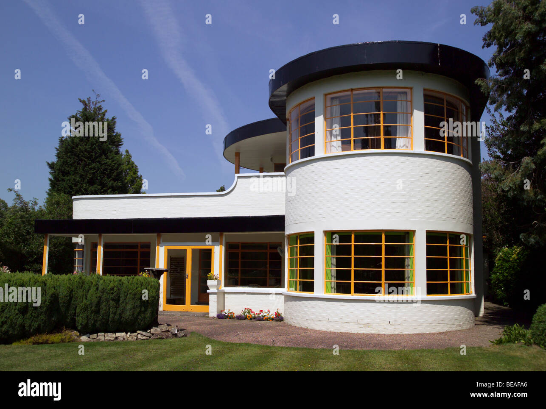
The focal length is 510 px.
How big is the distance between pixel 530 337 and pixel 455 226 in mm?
3941

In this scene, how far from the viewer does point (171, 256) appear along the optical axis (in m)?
17.7

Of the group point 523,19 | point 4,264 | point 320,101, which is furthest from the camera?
point 4,264

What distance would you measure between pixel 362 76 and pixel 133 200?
9.58 m

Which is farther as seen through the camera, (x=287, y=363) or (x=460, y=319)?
(x=460, y=319)

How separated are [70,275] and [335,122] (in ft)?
25.8

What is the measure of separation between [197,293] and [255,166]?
1081 centimetres

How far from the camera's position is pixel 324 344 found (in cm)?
1128

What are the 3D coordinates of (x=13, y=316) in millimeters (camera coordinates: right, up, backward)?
(-5432, -2347, -10717)

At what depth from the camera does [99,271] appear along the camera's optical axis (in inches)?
715

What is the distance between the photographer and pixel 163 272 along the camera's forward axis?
15.0 metres

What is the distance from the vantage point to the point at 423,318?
42.3 ft

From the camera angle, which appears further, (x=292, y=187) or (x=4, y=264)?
(x=4, y=264)

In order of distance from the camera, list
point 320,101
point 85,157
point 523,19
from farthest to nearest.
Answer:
1. point 85,157
2. point 320,101
3. point 523,19

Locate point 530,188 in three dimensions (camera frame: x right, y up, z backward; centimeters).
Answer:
(600, 38, -1189)

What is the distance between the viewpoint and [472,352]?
1009cm

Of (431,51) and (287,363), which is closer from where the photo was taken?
(287,363)

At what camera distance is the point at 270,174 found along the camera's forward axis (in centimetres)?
1717

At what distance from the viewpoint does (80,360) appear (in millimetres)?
9342

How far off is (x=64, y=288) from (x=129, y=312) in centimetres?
155

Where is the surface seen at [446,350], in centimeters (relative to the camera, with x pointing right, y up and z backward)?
(352, -298, -1041)

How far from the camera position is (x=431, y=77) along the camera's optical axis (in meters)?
13.8

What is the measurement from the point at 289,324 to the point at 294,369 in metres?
6.15
